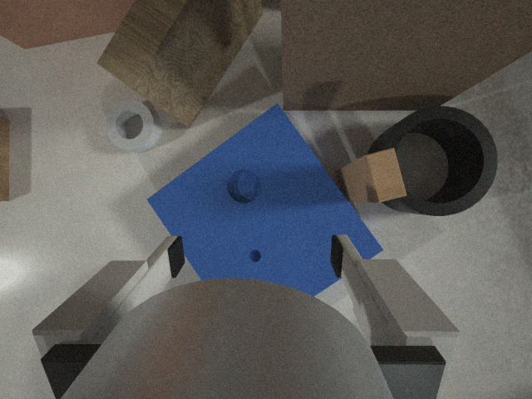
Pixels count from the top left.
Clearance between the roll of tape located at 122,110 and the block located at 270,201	5.5 cm
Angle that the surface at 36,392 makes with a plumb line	90 deg
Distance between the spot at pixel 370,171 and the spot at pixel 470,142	13.2 cm
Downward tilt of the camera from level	86 deg
